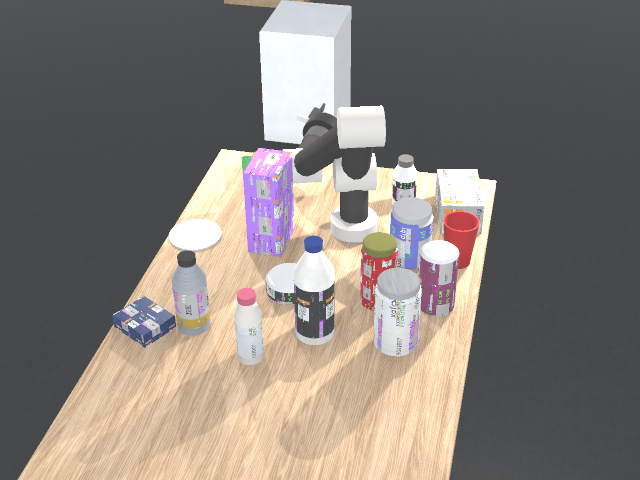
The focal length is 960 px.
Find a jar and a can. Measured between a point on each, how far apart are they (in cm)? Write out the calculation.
Jar: at (375, 264), depth ≈ 160.9 cm
Can: at (438, 277), depth ≈ 160.9 cm
Offset in the image plane ≈ 10.8 cm
Depth offset = 160.9 − 160.9 = 0.0 cm
Straight-line distance = √(offset in the image plane² + depth offset²) = √(10.8² + 0.0²) = 10.8 cm
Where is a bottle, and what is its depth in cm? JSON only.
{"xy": [404, 178], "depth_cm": 189.0}
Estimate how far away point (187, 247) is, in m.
1.828
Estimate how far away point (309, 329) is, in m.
1.589
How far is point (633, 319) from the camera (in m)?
2.733
